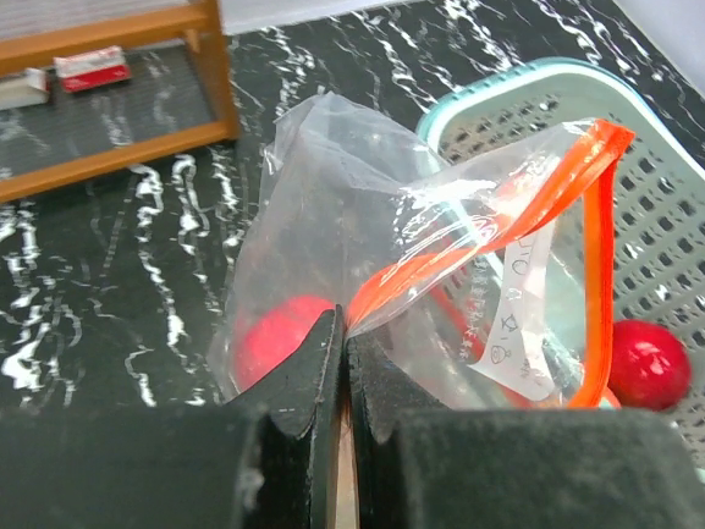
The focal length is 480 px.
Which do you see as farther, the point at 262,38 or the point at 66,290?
the point at 262,38

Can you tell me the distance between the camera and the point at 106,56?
1.735 feet

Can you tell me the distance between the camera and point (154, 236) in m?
0.460

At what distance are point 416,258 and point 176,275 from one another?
35.5cm

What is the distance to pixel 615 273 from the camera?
0.432m

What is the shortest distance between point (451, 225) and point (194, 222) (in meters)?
0.378

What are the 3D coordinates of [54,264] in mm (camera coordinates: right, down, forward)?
(-275, 0, 437)

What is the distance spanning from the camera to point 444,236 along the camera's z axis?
0.141m

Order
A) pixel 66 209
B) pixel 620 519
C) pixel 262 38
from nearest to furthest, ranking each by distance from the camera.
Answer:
pixel 620 519, pixel 66 209, pixel 262 38

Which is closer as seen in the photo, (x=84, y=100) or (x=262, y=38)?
(x=84, y=100)

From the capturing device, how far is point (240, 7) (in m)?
0.593

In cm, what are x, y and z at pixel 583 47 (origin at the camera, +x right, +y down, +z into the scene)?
(31.9, -30.0, 65.6)

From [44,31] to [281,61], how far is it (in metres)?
0.281

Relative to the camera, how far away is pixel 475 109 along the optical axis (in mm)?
344

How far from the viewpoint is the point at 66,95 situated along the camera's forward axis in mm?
523

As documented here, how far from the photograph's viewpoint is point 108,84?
53.6cm

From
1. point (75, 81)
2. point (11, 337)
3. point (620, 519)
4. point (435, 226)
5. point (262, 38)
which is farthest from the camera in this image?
point (262, 38)

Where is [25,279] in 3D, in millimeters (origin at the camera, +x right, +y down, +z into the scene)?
(-296, 13, 428)

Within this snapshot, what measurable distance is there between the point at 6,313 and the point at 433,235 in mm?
426

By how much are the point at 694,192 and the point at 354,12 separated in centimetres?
47.5

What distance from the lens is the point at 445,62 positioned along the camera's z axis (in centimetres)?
61.2

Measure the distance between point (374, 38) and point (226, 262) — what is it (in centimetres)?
36.6
